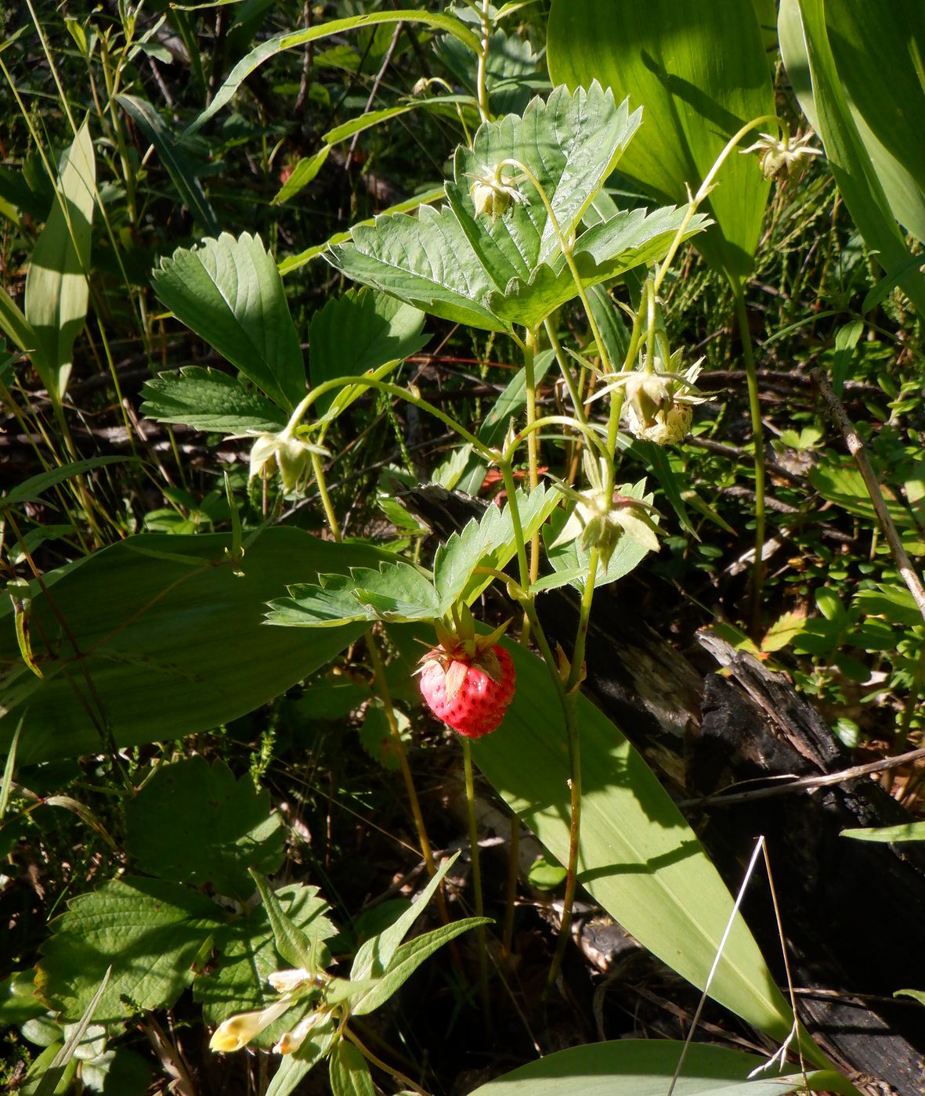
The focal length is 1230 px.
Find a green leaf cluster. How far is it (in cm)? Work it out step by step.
Position in the image: (526, 232)
Edges: (378, 288), (638, 124)
Span in the image = sqrt((638 - 378)^2 + (288 - 124)^2) = 307 px
Real span ≈ 4.2 cm
Distance = focal length * real span / span in the image = 1230 * 4.2 / 307 = 16.8 cm
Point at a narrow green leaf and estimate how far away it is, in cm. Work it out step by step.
Position in the image: (627, 844)
Edges: (505, 643), (785, 1035)
Span in the image = sqrt((785 - 505)^2 + (1035 - 643)^2) = 482 px
Real span ≈ 7.6 cm
Distance = focal length * real span / span in the image = 1230 * 7.6 / 482 = 19.4 cm
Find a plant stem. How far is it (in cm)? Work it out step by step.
Position in the image: (572, 765)
Edges: (549, 989), (592, 548)
Span in the image = sqrt((592 - 549)^2 + (989 - 548)^2) = 443 px
Real span ≈ 6.5 cm
Distance = focal length * real span / span in the image = 1230 * 6.5 / 443 = 18.0 cm
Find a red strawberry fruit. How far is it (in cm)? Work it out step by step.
Position in the image: (468, 683)
Edges: (441, 628), (486, 733)
Span in the image = sqrt((486 - 441)^2 + (733 - 628)^2) = 114 px
Real span ≈ 1.6 cm
Distance = focal length * real span / span in the image = 1230 * 1.6 / 114 = 17.3 cm
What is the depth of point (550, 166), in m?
0.170
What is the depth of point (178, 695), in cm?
20.3
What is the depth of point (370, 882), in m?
0.237
